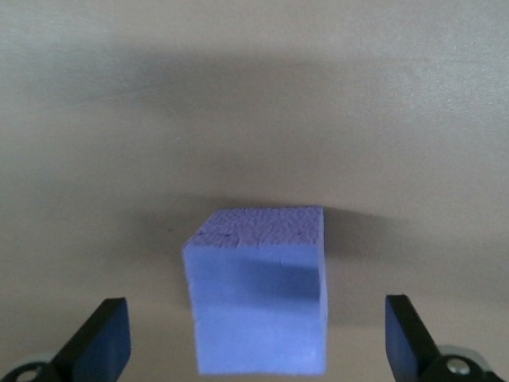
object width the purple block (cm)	6.0
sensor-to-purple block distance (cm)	19.0
